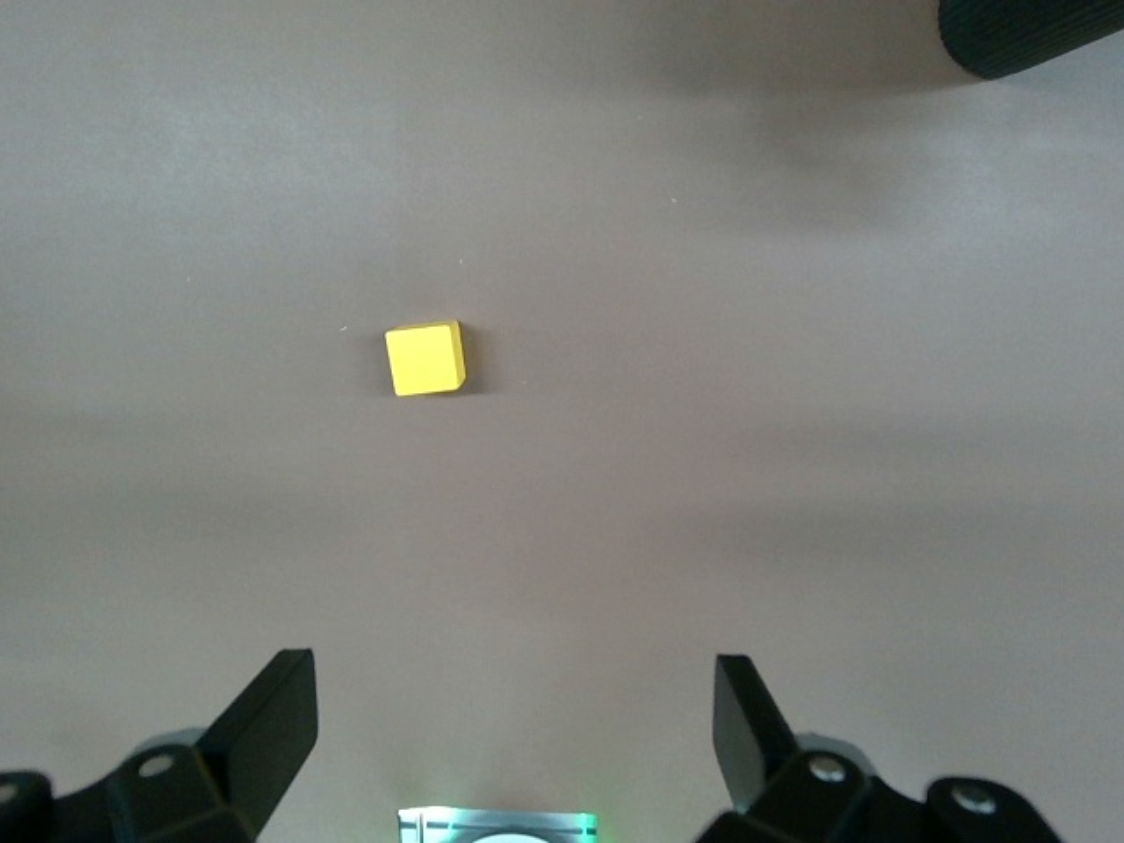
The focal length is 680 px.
Q1. How far away from the viewer does the yellow block sit? (in cm) No need to be exact.
A1. about 52 centimeters

Q2. To grasp the yellow block, what opening width is needed? (in cm) No need to be exact.
A2. about 6 centimeters

